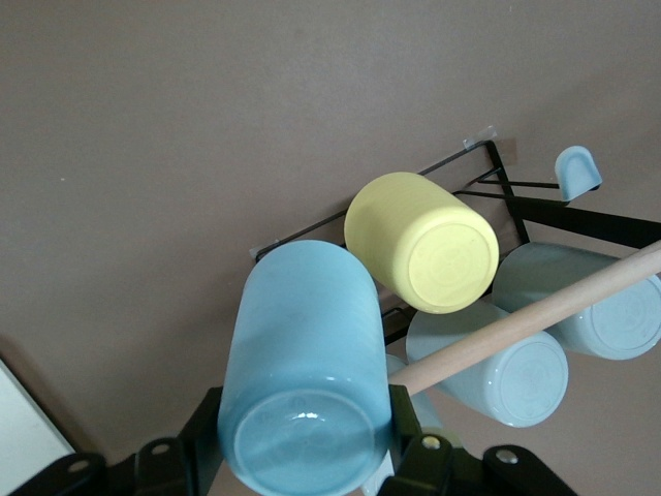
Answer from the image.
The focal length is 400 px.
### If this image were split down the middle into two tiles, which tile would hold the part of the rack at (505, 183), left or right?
right

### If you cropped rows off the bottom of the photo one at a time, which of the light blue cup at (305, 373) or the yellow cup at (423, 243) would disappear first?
the light blue cup

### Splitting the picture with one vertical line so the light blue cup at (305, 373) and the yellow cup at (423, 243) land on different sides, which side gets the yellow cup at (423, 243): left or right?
right

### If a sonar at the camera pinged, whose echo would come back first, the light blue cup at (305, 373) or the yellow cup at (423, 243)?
the light blue cup

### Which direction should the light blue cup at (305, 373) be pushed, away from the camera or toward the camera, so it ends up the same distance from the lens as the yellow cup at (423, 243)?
away from the camera

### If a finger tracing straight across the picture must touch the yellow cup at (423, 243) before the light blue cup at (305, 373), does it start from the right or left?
right

